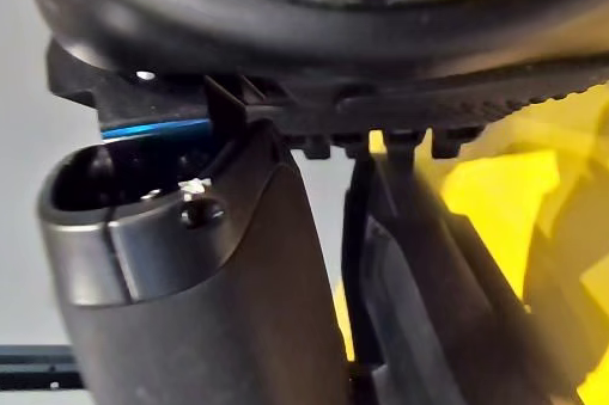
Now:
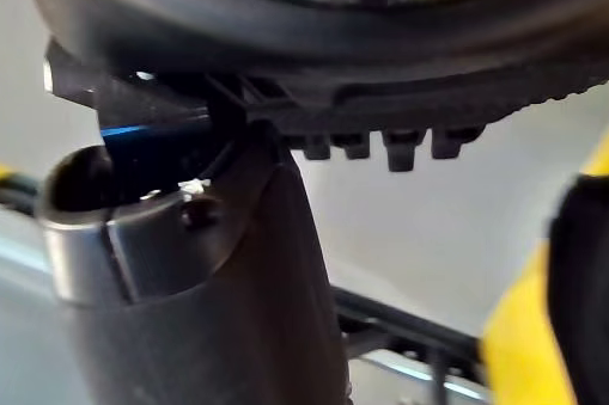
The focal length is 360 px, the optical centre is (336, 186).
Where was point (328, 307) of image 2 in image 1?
on the gripper
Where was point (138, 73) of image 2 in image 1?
on the gripper
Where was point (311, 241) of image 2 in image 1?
on the gripper
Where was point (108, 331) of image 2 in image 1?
on the gripper
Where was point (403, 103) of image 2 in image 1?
on the gripper
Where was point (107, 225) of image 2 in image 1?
on the gripper
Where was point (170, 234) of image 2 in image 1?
on the gripper
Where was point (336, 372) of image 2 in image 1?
on the gripper
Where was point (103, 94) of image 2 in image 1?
on the gripper
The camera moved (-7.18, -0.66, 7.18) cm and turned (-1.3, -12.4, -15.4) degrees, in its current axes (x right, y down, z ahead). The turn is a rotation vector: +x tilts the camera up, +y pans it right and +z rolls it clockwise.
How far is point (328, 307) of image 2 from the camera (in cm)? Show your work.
Same point in image 1: it moves with the camera, so can't triangulate
Estimated depth ~ 8.8 cm
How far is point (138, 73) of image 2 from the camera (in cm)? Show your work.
Same point in image 1: it moves with the camera, so can't triangulate
Estimated depth ~ 6.3 cm
